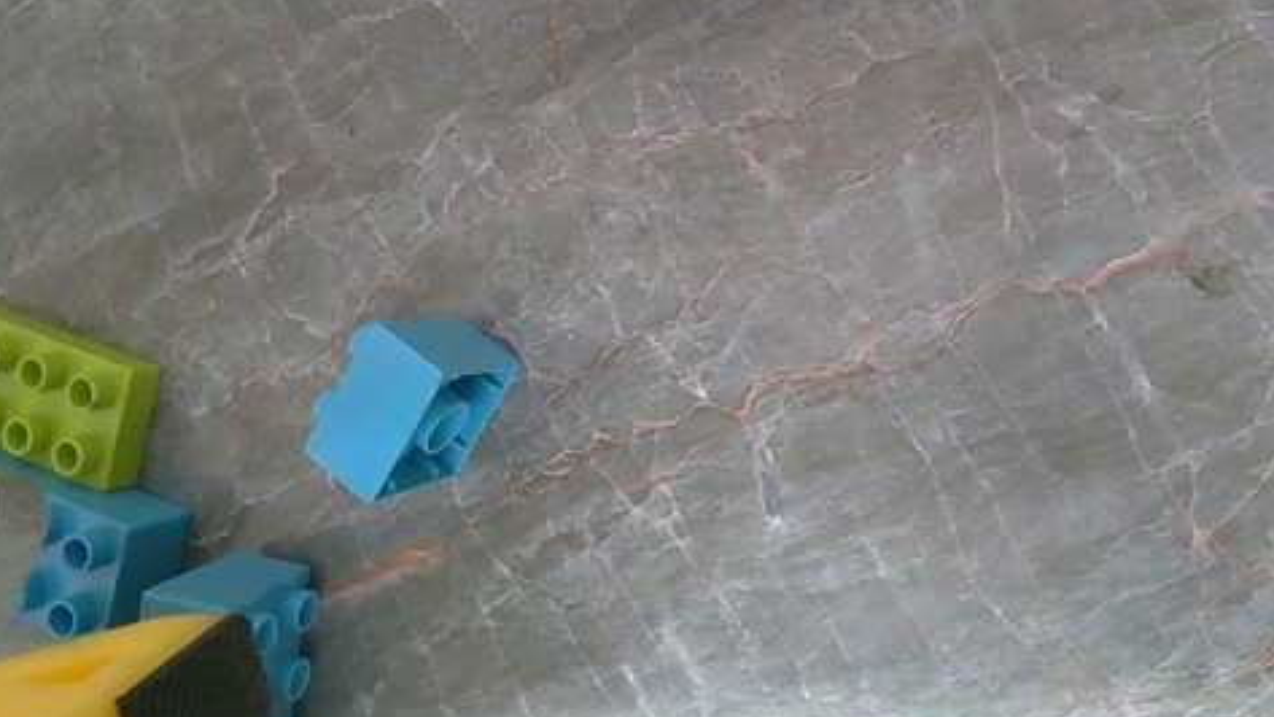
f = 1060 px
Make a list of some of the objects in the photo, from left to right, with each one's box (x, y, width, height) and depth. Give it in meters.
blue toy brick: [19, 480, 172, 159], 0.239 m
blue toy brick: [307, 318, 216, 183], 0.207 m

